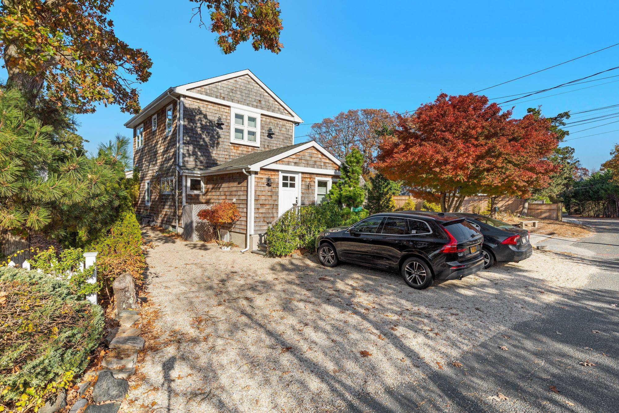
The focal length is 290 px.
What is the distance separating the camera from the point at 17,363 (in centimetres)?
254

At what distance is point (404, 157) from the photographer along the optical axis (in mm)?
10828

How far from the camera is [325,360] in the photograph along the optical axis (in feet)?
11.8

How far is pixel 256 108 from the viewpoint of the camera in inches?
620

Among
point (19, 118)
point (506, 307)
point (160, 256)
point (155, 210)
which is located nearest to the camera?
point (19, 118)

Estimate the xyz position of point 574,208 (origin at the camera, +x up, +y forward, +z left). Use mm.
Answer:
(-221, 37062, -34510)

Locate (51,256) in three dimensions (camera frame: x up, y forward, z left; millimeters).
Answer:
(-737, 4176, 3775)

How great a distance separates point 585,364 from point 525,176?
9183mm

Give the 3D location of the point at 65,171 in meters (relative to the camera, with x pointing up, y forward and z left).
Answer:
(0.47, 3.86, 3.31)

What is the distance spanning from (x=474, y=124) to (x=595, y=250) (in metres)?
6.90

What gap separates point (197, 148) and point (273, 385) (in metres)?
13.0

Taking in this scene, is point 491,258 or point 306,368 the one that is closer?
point 306,368

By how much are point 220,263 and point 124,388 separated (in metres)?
6.20

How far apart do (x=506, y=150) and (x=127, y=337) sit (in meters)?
11.9

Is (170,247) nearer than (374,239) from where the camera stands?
No

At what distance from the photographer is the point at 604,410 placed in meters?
2.72

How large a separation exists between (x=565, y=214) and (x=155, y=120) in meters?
47.8

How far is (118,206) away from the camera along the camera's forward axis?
6141 mm

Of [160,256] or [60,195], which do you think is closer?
[60,195]

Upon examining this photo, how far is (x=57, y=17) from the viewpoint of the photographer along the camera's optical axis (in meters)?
6.19

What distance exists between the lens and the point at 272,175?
38.2 feet

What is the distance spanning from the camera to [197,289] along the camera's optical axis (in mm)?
6430

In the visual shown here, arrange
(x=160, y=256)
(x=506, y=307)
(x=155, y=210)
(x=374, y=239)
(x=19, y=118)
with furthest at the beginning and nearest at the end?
(x=155, y=210) > (x=160, y=256) > (x=374, y=239) > (x=506, y=307) > (x=19, y=118)
